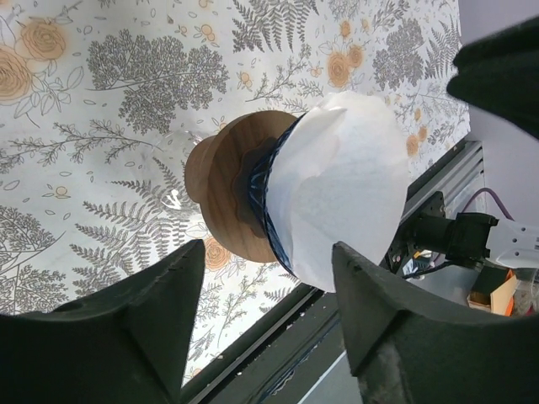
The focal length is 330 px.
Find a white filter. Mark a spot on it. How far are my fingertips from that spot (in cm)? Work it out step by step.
Where the fingertips would meet: pixel (266, 247), depth ≈ 14.9 cm
White filter: pixel (338, 184), depth ≈ 15.3 cm
Ahead = object depth − fingertip depth = 15.3 − 14.9 = 0.4 cm
Right of the fingertips ≈ 3.3 cm
Down from the fingertips ≈ -2.9 cm
Straight-line distance = √(ahead² + right² + down²) = √(0.4² + 3.3² + (-2.9)²) = 4.4 cm
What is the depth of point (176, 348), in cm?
10.7
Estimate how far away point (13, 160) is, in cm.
24.5
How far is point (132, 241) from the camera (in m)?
0.306
